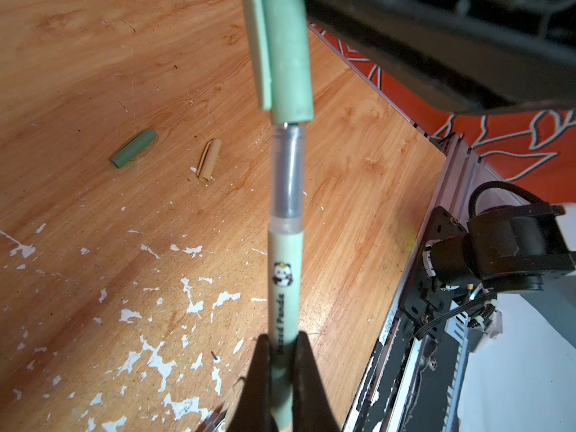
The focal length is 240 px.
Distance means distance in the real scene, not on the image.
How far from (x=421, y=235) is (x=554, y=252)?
6.23 inches

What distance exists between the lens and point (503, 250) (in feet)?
0.897

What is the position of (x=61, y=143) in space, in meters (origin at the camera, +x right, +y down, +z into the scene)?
(-0.245, -0.073, 0.249)

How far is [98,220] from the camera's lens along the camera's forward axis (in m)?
0.241

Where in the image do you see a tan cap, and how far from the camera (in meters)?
[208,160], 0.296 meters

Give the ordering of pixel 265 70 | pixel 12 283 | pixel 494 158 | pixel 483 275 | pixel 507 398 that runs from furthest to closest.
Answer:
pixel 494 158 > pixel 507 398 > pixel 483 275 > pixel 12 283 > pixel 265 70

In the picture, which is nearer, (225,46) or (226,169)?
(226,169)

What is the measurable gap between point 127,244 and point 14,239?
91 mm

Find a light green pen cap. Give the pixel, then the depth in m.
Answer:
[288, 56], 0.061 m

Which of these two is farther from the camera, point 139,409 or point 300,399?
point 139,409

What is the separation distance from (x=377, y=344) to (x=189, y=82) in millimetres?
416

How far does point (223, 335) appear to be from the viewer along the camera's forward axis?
0.827 feet

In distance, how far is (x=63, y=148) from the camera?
24.9cm

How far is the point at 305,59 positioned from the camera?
0.064m

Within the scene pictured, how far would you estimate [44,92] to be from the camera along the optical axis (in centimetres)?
25.8

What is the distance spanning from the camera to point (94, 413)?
0.199 meters

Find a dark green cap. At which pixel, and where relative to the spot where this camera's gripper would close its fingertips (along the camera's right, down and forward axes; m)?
(132, 148), offset (-0.173, -0.120, 0.172)

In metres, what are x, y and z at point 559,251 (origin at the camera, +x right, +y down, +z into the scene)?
(0.271, 0.033, 0.255)

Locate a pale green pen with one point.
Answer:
[284, 269]

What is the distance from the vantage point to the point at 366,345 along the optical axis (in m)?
0.307

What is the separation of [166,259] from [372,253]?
0.884 feet
